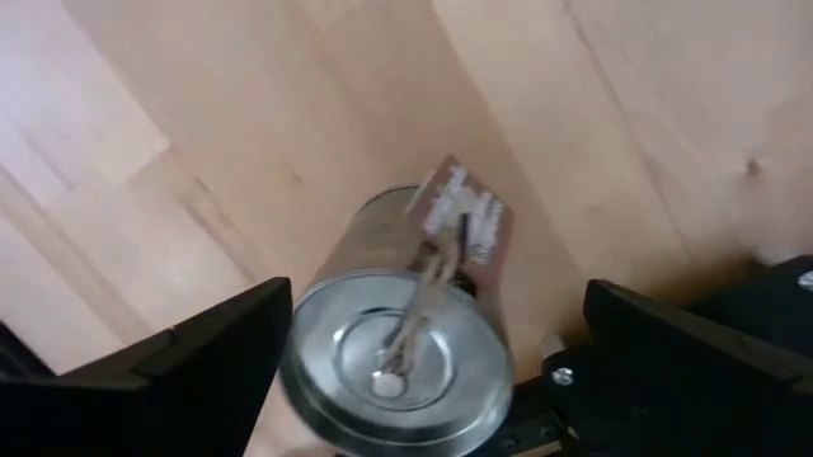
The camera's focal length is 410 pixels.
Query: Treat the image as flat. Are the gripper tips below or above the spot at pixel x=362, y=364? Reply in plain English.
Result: In the image, the gripper tips are above the spot at pixel x=362, y=364.
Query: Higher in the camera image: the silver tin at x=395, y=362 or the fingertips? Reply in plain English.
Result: In the camera image, the fingertips appear higher than the silver tin at x=395, y=362.
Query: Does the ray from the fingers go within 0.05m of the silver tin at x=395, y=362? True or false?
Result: true
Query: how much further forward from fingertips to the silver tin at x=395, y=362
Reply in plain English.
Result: Depth-wise, along the approach, the silver tin at x=395, y=362 lies in front of the fingers by 0.7cm.
